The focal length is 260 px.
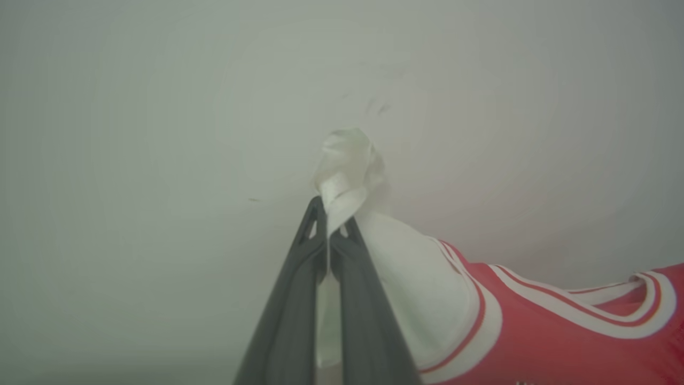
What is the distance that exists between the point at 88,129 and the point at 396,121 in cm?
28.3

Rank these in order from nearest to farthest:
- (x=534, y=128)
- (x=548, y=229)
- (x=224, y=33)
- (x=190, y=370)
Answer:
(x=224, y=33) → (x=534, y=128) → (x=548, y=229) → (x=190, y=370)

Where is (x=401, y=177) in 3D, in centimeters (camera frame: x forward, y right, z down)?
(26.0, 6.1, -0.6)

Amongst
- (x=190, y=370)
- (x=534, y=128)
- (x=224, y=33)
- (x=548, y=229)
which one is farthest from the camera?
(x=190, y=370)

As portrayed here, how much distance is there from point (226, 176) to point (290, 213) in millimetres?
72

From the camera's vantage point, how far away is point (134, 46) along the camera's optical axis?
20.8 centimetres

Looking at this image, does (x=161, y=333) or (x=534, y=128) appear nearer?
(x=534, y=128)

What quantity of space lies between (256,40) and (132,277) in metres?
0.297

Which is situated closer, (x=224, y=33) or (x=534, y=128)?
(x=224, y=33)

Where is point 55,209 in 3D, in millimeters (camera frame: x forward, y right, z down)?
(261, -299, 28)

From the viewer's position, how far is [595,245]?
304 millimetres

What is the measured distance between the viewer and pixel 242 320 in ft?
1.068

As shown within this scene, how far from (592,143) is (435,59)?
19.1 centimetres

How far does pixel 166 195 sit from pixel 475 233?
0.328 m

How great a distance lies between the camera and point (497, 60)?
0.734 ft

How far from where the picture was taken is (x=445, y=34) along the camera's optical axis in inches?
8.46

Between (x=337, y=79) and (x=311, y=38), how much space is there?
0.038 meters

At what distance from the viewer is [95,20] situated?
0.200 m

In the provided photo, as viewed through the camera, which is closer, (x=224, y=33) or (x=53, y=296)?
(x=224, y=33)

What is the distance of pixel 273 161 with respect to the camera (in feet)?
0.817

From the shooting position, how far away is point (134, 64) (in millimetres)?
214

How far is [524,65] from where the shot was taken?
0.226 meters

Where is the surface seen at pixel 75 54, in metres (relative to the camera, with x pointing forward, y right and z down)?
(0.208, -0.223, -0.109)
